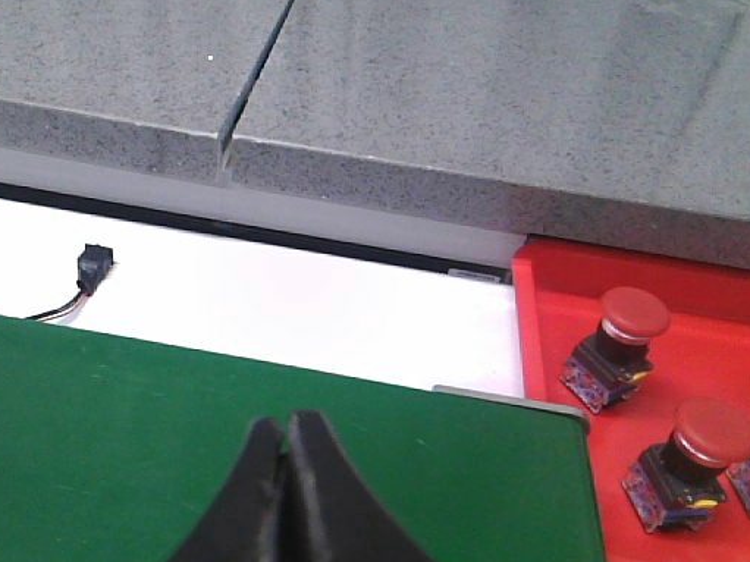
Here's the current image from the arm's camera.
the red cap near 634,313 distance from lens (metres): 0.41
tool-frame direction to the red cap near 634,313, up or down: down
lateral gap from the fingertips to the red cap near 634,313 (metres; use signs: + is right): 0.20
